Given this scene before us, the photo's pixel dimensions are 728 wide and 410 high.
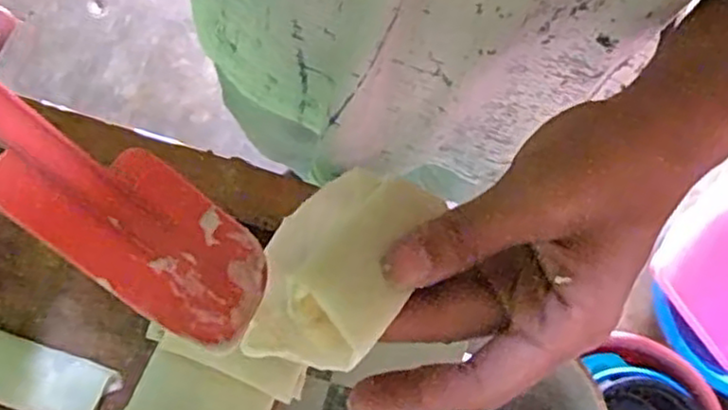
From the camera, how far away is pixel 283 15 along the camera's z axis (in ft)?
1.228

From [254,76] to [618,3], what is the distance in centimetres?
28.2

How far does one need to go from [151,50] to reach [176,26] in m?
0.068

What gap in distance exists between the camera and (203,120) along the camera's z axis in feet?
4.436

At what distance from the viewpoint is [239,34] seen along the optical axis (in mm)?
475

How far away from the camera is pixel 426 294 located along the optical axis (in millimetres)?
268

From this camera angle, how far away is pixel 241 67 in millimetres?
516

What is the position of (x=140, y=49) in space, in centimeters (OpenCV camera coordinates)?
(-42.9, -30.1, 135.3)

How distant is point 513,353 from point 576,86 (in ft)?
0.569

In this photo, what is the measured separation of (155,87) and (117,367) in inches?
39.46

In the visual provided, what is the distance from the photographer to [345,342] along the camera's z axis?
0.242 m

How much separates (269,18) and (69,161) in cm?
19.8

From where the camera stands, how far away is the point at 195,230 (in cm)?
25.3

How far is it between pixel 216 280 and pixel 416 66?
159 mm

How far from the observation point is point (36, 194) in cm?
21.9

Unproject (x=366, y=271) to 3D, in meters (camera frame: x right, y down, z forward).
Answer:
(0.001, 0.023, 0.260)

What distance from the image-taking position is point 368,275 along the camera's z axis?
0.851ft

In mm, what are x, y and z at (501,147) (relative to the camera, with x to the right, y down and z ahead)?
(90, -39, 462)
